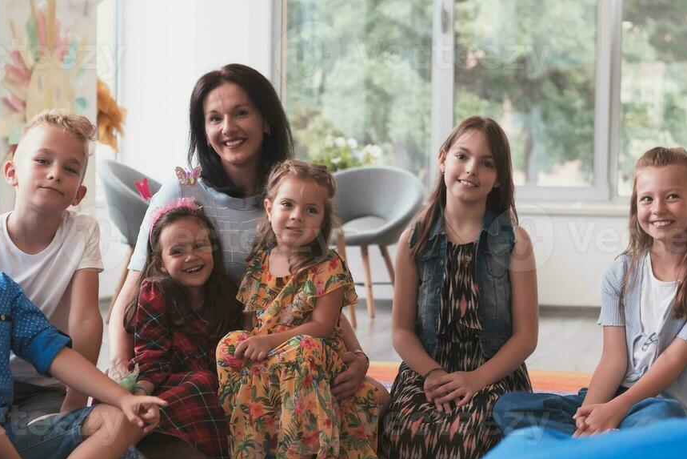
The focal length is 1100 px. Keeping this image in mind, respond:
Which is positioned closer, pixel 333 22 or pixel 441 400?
pixel 441 400

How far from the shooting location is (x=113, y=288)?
596 centimetres

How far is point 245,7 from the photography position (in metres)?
6.25

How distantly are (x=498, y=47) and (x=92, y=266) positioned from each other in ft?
13.7

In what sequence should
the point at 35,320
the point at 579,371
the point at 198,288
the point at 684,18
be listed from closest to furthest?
the point at 35,320
the point at 198,288
the point at 579,371
the point at 684,18

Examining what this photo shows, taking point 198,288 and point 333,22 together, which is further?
point 333,22

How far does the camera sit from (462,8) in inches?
245

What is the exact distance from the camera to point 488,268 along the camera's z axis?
258 centimetres

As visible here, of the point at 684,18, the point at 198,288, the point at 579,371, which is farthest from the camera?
the point at 684,18

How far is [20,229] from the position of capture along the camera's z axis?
2.38m

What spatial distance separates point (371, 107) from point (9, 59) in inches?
103

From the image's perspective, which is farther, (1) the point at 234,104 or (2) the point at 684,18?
(2) the point at 684,18

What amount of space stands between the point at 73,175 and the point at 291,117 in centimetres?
410

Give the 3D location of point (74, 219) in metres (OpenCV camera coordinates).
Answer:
(-0.59, -0.02, 2.44)

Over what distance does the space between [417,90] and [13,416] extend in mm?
4438

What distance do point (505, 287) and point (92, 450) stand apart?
104 cm

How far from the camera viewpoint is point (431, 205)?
2.63 meters

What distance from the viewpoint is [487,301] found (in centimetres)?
259

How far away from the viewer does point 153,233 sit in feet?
8.35

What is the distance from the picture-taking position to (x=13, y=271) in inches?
92.9

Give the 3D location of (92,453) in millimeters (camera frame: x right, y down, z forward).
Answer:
(-470, 420, 2051)

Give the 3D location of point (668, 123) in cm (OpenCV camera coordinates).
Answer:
(179, -58, 603)

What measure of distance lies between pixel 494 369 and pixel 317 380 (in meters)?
0.45
